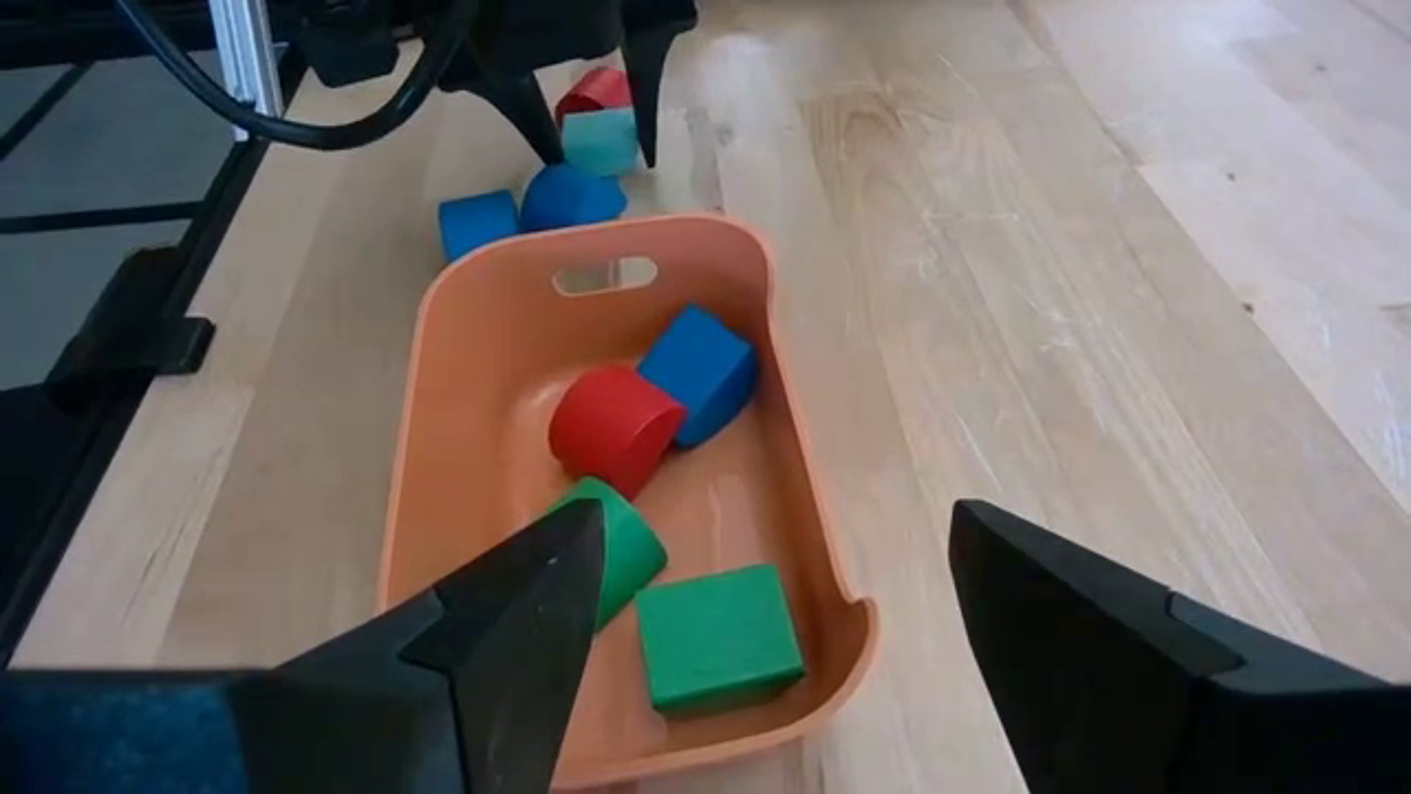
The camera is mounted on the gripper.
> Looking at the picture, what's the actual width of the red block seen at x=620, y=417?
1.3 inches
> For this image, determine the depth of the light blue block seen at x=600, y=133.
12.9 inches
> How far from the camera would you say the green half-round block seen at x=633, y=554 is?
7.8 inches
